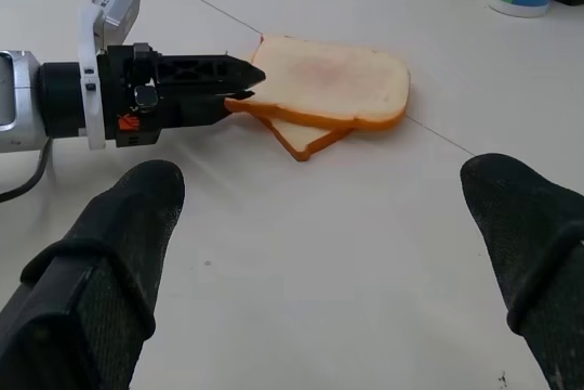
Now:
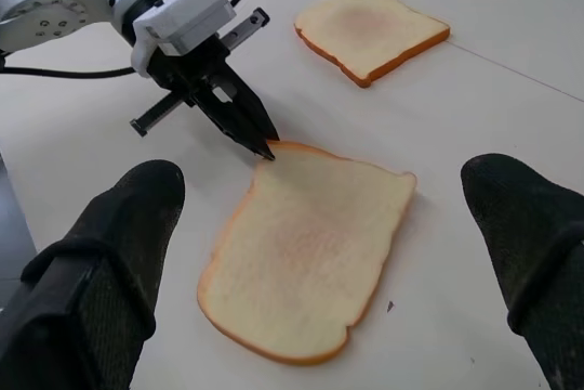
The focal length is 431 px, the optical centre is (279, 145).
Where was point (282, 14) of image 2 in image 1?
hidden
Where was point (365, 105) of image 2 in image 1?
[300, 184]
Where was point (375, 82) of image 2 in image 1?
[314, 156]
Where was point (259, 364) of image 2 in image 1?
out of view
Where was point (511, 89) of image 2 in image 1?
hidden
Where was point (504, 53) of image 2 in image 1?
[462, 132]
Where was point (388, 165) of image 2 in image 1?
[324, 270]
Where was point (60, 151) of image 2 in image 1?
out of view
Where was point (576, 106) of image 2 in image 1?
hidden
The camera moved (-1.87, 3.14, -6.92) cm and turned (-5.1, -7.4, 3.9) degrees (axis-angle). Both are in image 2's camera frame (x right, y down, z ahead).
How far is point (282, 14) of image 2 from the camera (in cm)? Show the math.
Match in image 1: hidden, so can't triangulate
Depth by eye: about 46.8 cm
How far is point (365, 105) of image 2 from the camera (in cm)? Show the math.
Match in image 1: (300, 184)
Lens distortion: small
Without the rotation = (300, 184) rotated by (5.1, 7.4, -3.9) degrees = (358, 142)
Parallax in y = 142 - 105 = 37 px
Pixels from centre = 142 - 145 = -3 px
Depth = (focal length * move down - pixels from centre * move ahead) / parallax = (431 * 3.14 - (-3) * (-6.92)) / 37 = (1353.34 - 20.76) / 37 = 1332.58 / 37 = 36.0 cm
